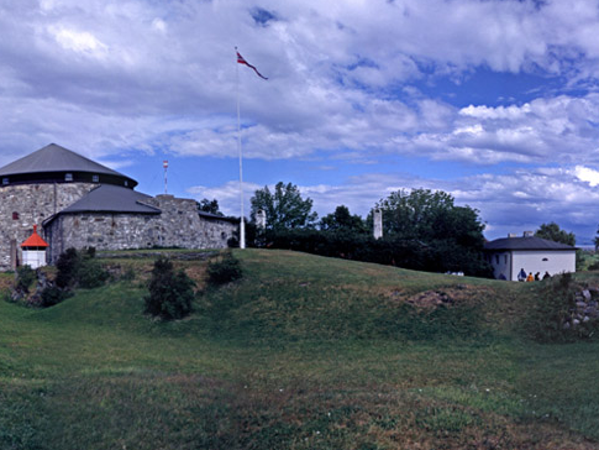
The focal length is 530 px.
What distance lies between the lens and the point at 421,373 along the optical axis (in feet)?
43.5

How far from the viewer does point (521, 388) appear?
11.9m

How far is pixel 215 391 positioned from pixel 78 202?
110ft

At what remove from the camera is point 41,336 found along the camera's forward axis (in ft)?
57.7

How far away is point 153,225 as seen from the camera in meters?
39.0

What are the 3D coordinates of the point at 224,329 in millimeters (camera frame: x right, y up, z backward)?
(-2748, -3741, -18939)

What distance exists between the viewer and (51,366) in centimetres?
1320

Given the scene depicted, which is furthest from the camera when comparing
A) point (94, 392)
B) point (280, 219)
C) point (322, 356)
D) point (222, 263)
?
point (280, 219)

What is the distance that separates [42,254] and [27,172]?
13.6 metres

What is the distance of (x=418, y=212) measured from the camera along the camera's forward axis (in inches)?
2291

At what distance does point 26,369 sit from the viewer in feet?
42.3

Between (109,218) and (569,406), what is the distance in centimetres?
3363

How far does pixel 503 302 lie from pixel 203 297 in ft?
38.4

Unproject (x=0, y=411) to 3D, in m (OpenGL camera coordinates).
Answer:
(-4.92, -3.05, -8.50)

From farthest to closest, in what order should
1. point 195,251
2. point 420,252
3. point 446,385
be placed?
point 420,252 → point 195,251 → point 446,385

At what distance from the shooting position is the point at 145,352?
15.6 meters

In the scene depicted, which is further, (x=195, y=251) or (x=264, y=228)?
(x=264, y=228)

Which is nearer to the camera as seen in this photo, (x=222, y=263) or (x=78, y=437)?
(x=78, y=437)

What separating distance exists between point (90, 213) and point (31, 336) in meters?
21.4

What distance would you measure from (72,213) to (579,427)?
35774 mm

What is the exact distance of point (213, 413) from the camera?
9288 mm

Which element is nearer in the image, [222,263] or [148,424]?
[148,424]

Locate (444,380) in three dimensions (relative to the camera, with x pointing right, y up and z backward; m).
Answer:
(3.34, -3.61, -12.65)
